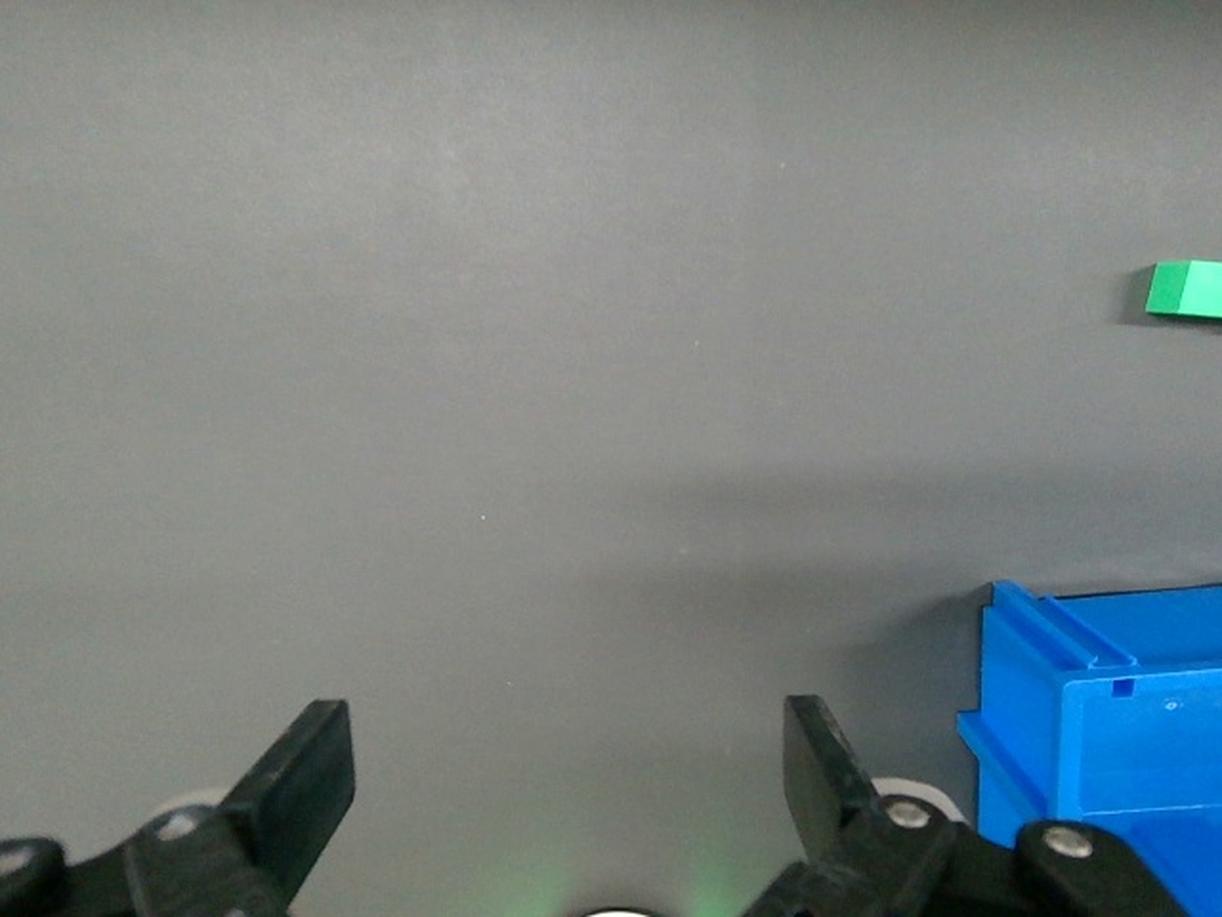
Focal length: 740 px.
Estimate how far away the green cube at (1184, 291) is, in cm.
49.3
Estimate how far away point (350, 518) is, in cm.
57.6
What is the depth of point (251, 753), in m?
0.621
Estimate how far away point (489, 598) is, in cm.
58.9
